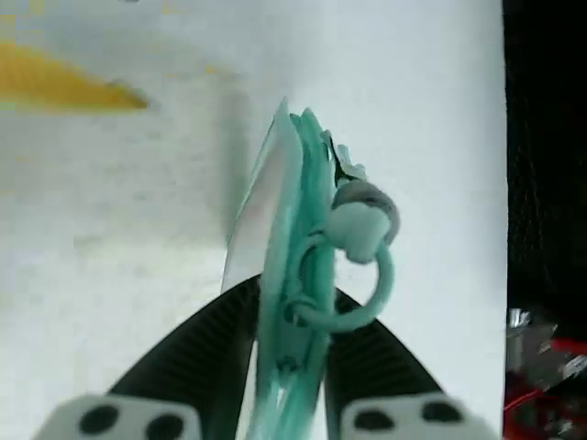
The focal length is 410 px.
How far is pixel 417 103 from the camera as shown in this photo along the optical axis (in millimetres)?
355

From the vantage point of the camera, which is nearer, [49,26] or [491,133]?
[49,26]

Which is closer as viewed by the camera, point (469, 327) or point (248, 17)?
point (248, 17)

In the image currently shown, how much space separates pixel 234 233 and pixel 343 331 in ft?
0.667

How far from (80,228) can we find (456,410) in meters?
0.251

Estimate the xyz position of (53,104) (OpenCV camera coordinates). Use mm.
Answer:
(-149, -69, 249)

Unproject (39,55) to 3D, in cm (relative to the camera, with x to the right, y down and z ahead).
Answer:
(-15.4, -9.7, 24.3)

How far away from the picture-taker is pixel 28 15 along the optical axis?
0.771 feet

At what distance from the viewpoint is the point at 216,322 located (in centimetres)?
10.9

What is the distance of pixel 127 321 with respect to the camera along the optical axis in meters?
0.282

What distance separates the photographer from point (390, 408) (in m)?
0.077

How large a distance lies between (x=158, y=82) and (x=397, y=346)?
0.775 ft

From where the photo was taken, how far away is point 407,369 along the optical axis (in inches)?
3.61

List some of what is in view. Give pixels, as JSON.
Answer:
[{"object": "pouch", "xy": [285, 183]}]

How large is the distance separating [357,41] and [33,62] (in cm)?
22.2

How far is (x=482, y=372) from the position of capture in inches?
17.38

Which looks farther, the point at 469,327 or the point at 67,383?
the point at 469,327

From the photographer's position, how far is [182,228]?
0.288 metres
